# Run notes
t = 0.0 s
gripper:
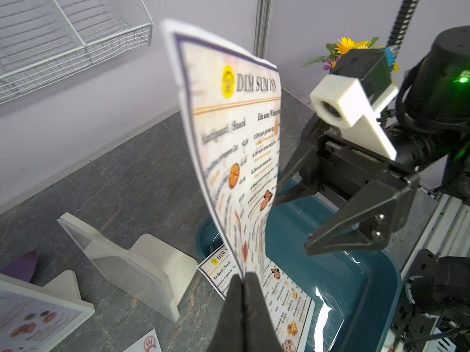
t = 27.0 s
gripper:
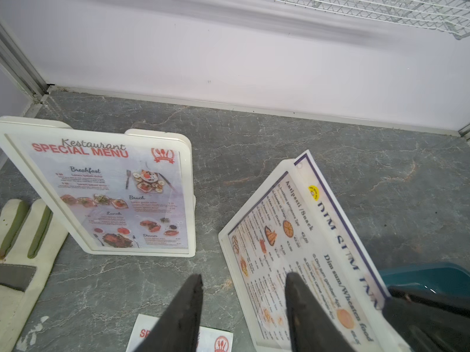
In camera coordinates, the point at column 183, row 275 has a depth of 12.7 inches.
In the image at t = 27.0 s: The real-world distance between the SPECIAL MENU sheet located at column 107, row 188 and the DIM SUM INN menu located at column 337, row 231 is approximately 9.1 inches.
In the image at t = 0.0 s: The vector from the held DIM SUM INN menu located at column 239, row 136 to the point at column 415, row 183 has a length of 6.1 inches.
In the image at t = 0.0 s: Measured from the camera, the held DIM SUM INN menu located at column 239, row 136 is 3.4 inches away.
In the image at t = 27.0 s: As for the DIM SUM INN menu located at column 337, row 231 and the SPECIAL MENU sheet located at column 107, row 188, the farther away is the SPECIAL MENU sheet.
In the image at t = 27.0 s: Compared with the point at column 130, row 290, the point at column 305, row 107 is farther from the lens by 9.0 inches.
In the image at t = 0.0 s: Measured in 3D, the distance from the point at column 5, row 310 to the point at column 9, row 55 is 15.9 inches.
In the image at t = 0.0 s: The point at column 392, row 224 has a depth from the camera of 6.3 inches.
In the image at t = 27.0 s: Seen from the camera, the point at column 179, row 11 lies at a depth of 14.5 inches.
